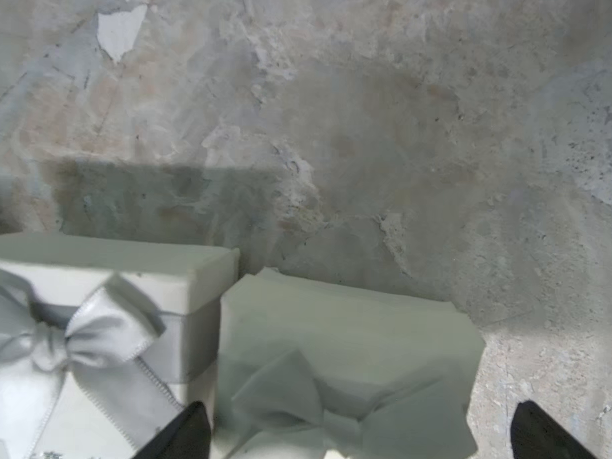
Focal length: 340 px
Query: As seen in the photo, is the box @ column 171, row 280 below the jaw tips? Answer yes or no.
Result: No.
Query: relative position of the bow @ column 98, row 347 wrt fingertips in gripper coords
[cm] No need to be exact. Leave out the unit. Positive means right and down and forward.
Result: [-8, -2, 1]
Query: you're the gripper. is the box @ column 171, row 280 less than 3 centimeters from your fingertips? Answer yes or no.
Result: No.
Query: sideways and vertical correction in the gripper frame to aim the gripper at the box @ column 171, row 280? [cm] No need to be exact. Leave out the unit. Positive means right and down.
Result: [-5, -3]
